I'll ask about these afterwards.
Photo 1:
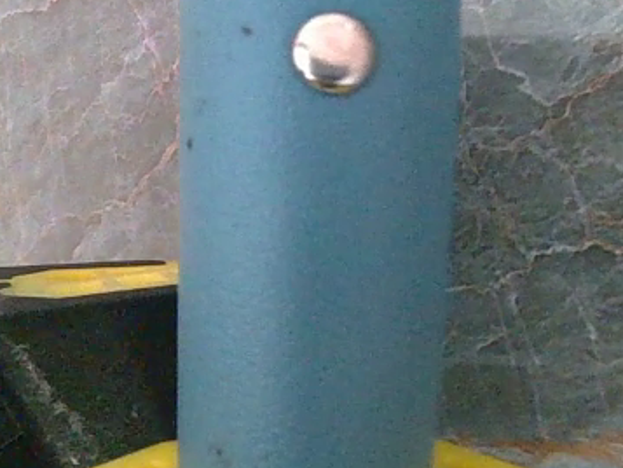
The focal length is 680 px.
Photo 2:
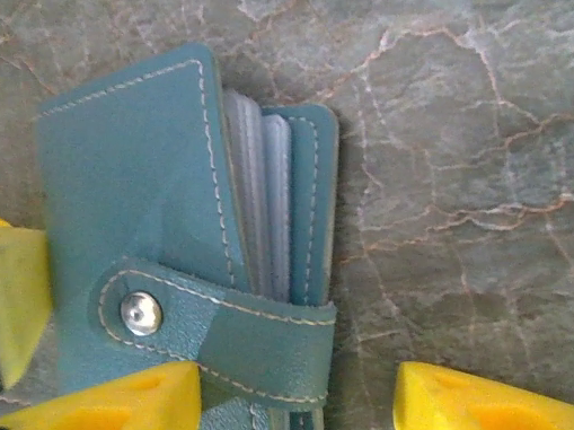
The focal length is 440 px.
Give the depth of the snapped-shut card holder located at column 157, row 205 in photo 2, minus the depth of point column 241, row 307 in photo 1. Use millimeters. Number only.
34
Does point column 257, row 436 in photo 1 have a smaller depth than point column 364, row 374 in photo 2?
yes
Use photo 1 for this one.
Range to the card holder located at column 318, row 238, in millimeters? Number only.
57
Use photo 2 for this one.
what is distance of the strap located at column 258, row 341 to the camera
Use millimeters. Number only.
83
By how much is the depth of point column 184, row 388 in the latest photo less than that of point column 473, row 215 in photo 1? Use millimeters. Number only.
39
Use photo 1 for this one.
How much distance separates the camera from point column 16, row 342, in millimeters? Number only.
93
